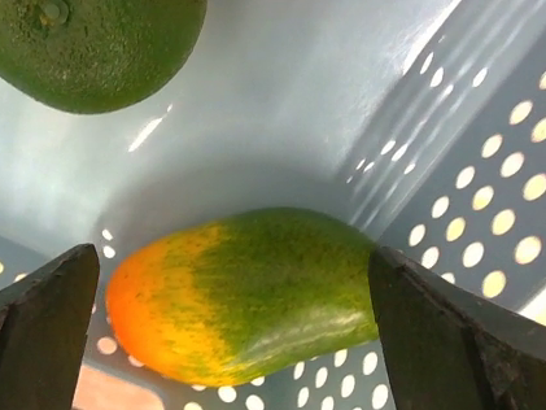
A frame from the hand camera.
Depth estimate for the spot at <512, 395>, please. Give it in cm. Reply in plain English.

The z-distance from the camera to the spot at <512, 395> is 7.7 centimeters.

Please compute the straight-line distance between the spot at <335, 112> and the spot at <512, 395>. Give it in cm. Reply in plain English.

The actual distance between the spot at <335, 112> and the spot at <512, 395> is close to 14.4 centimeters.

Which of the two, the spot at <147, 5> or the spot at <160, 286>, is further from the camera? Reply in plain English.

Comparing the spot at <160, 286> and the spot at <147, 5>, the more distant object is the spot at <160, 286>.

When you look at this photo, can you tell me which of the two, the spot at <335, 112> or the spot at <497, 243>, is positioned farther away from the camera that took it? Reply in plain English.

Between the spot at <335, 112> and the spot at <497, 243>, the object deeper in the scene is the spot at <335, 112>.

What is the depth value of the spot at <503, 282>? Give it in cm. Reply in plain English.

The spot at <503, 282> sits 14.9 centimeters from the camera.

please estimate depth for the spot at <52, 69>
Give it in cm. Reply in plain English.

Seen from the camera, the spot at <52, 69> lies at a depth of 13.8 centimeters.

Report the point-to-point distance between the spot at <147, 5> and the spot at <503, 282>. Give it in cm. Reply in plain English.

The estimated distance from the spot at <503, 282> to the spot at <147, 5> is 12.6 centimeters.

